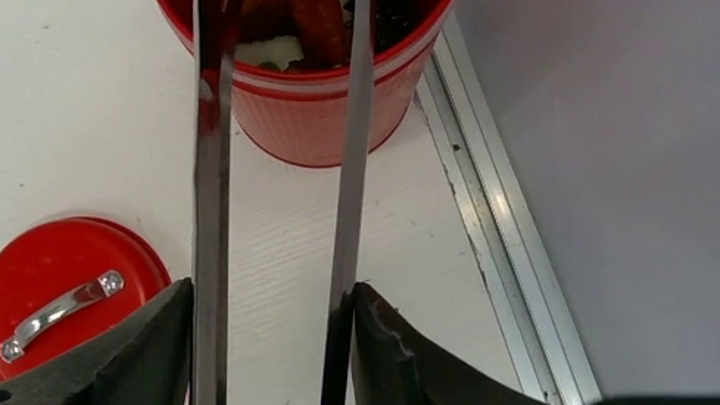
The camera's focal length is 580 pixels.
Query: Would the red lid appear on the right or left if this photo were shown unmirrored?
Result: left
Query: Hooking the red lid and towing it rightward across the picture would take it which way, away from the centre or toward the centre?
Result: toward the centre
